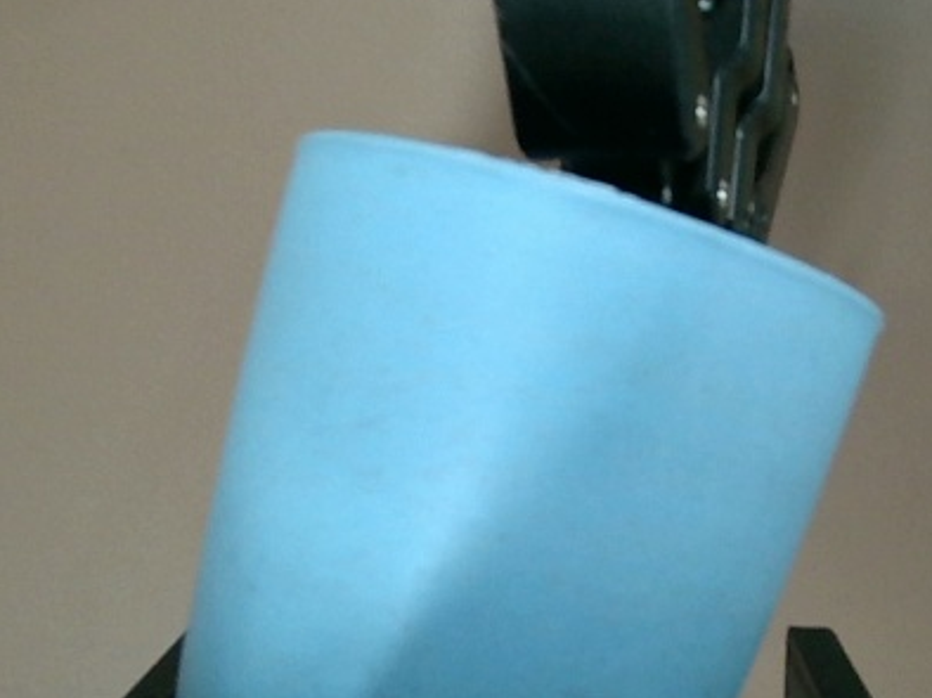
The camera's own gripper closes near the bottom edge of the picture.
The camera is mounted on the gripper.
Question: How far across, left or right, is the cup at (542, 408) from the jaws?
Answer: right: 0.007 m

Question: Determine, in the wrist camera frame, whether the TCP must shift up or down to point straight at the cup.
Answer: up

